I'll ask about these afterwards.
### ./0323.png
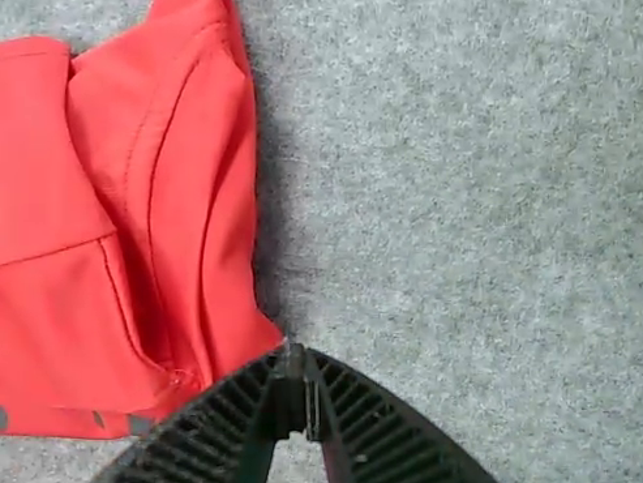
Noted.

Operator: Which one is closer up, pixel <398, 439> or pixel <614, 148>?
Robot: pixel <398, 439>
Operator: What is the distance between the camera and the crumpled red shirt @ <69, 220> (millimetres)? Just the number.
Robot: 194
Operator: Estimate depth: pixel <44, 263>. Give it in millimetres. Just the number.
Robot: 195
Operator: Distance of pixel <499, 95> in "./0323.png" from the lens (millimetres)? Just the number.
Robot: 216
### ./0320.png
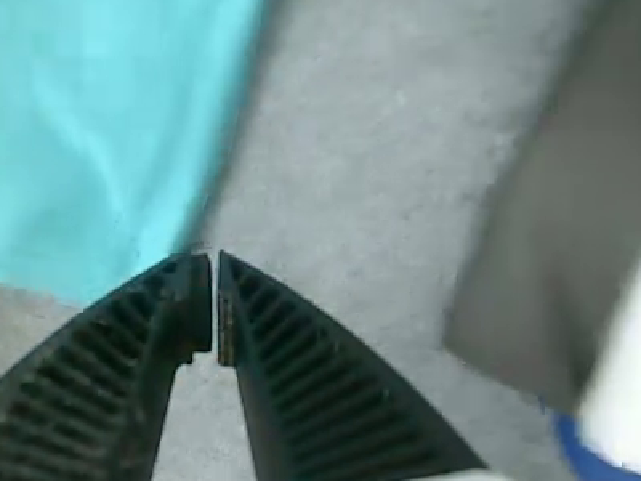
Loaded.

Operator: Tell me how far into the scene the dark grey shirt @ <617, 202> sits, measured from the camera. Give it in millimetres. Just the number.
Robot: 196
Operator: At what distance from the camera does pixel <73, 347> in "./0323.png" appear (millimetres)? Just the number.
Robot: 201
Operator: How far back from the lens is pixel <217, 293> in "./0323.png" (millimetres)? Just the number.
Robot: 198
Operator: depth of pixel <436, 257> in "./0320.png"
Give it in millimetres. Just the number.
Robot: 225
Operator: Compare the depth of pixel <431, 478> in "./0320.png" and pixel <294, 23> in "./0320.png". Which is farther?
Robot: pixel <294, 23> in "./0320.png"
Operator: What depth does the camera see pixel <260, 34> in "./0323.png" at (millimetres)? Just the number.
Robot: 221
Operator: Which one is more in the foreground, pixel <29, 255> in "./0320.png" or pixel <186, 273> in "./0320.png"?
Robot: pixel <186, 273> in "./0320.png"
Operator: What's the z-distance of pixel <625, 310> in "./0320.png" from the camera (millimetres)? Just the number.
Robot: 194
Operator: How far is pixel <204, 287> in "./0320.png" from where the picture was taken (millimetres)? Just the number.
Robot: 124
